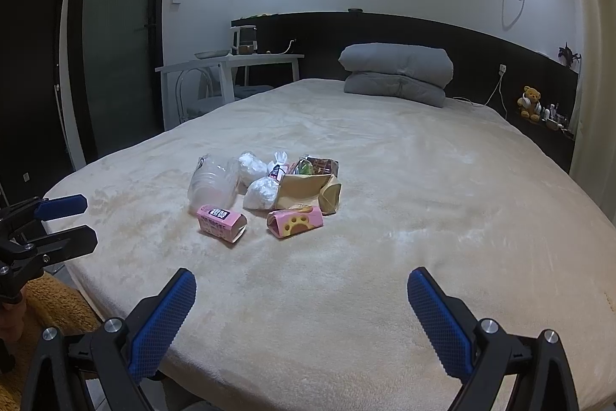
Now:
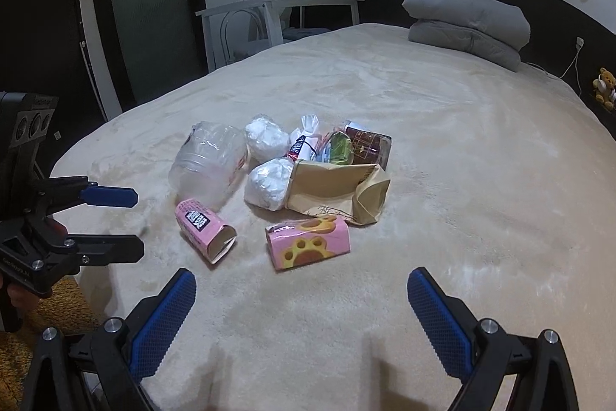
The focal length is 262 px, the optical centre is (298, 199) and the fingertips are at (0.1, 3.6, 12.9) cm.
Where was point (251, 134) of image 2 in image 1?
[243, 163]
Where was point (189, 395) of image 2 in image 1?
[226, 340]
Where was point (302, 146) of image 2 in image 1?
[278, 171]
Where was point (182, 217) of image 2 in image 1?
[206, 214]
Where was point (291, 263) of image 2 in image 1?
[289, 232]
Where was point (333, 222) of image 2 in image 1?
[310, 207]
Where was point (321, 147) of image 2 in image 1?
[291, 171]
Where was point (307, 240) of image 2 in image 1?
[297, 217]
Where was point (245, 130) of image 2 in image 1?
[238, 161]
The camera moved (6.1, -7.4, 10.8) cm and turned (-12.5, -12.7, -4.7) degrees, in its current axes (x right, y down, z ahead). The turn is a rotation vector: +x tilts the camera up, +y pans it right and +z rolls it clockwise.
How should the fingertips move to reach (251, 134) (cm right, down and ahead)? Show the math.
Match in image 1: (243, 163)
Lens distortion: small
With the camera's turn undone = (243, 163) rotated by (12.5, 12.7, 4.7) degrees = (306, 101)
Disparity in x = 306 − 251 = 55 px
Pixels from centre = 306 − 298 = 8 px
Depth = (focal length × move right − pixels from centre × move ahead) / disparity = (262 × 6.1 − 8 × 10.8) / 55 = (1598.2 − 86.4) / 55 = 1511.8 / 55 = 27.5 cm
Right of the camera ≈ -5.2 cm
Down from the camera ≈ -7.1 cm
From the fingertips = (right, down, depth) − fingertips = (-5.2, -7.1, 27.5) − (0.1, 3.6, 12.9) = (-5.3, -10.7, 14.6) cm
Would closing now pinch that exact spot? no
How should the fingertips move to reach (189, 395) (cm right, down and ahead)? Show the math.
Match in image 1: (226, 340)
Lens distortion: too large to triangulate
Depth by eye ≈ 15.0 cm
Right of the camera ≈ -8.7 cm
Down from the camera ≈ 15.5 cm
From the fingertips = (right, down, depth) − fingertips = (-8.7, 15.5, 15.0) − (0.1, 3.6, 12.9) = (-8.8, 11.9, 2.1) cm
Would closing now pinch that exact spot? no
